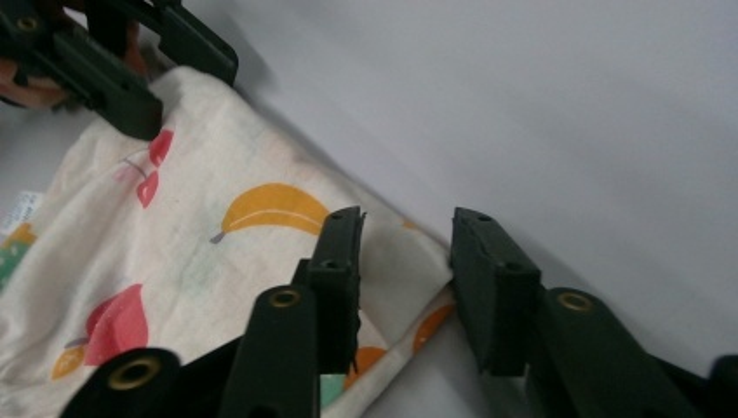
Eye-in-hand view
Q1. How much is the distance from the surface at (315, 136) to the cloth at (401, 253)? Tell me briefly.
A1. About 7.4 centimetres.

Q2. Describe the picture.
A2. A white fruit-print cloth lies on a pale grey surface, with black gripper jaws around its corner and another black gripper at its upper left edge.

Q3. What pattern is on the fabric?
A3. Colorful fruit prints

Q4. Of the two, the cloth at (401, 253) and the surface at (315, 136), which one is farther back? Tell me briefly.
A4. The more distant is the surface at (315, 136).

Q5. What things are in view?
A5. A white cloth with colorful prints, a pale grey surface, and two black grippers, one of them at the upper left.

